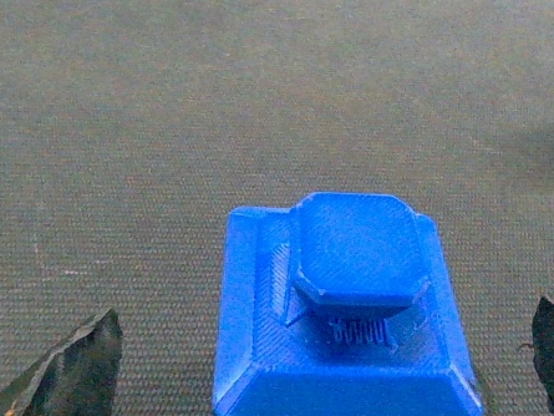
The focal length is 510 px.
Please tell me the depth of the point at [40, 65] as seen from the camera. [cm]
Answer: 26.1 centimetres
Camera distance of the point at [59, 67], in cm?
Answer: 26.0 centimetres
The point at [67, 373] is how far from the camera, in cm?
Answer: 8.2 centimetres
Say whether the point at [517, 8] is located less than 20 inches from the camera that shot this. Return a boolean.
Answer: true
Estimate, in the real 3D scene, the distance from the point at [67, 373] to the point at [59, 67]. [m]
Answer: 0.218 metres
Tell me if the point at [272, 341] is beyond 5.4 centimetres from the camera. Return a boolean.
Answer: true
